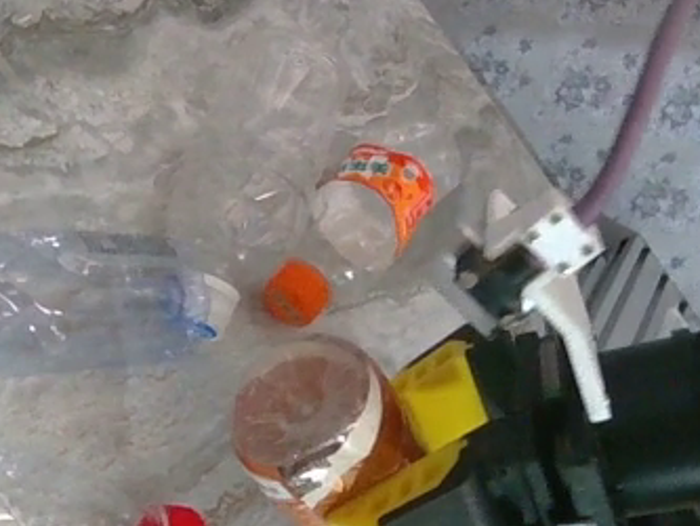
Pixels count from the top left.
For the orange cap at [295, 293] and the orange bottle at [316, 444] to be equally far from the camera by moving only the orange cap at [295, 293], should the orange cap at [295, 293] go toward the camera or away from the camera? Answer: toward the camera
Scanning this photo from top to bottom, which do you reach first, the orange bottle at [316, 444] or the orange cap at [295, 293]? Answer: the orange cap
